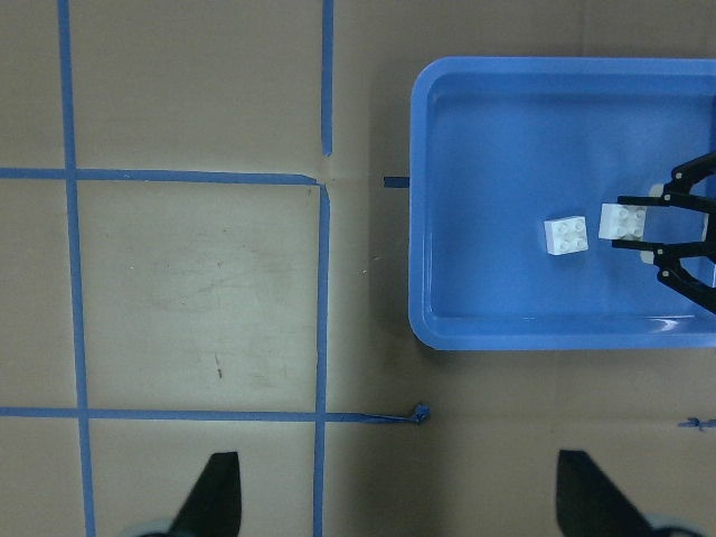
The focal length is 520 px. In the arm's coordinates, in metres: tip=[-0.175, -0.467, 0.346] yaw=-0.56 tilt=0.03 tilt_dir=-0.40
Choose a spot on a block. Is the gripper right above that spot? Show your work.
Block: at (565, 234)
Where the gripper would land: (365, 289)
Offset right in the image ≈ 0.189 m
Offset up in the image ≈ 0.052 m
Image right, in the arm's axes = (cos(yaw), sin(yaw)) = (cos(-0.56), sin(-0.56)) = (0.847, -0.531)
Image up, in the arm's axes = (-sin(yaw), cos(yaw)) = (0.531, 0.847)
Move = offset right × image right + offset up × image up = 0.189 × (0.847, -0.531) + 0.052 × (0.531, 0.847) = (0.188, -0.056) m
Goal = tip + move = (-0.175, -0.467) + (0.188, -0.056) = (0.013, -0.523) m
Distance to move = √(0.188² + (-0.056)²) = 0.196 m
Lined up (within 0.02 m)? 0.196 ≥ 0.02, so no
